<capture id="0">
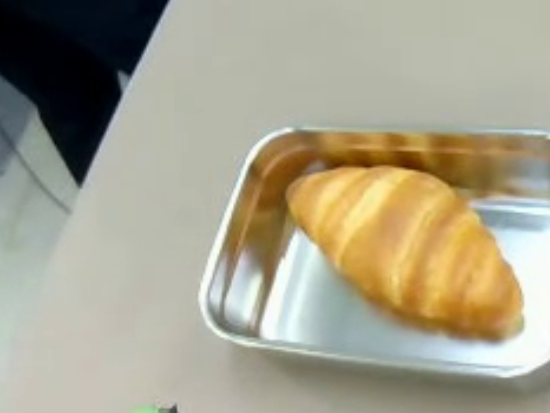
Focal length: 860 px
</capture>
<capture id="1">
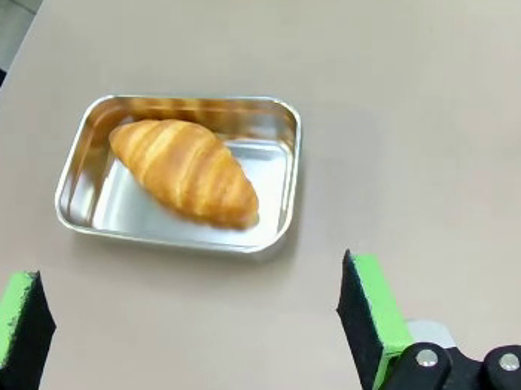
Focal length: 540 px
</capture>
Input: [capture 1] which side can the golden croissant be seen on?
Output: left
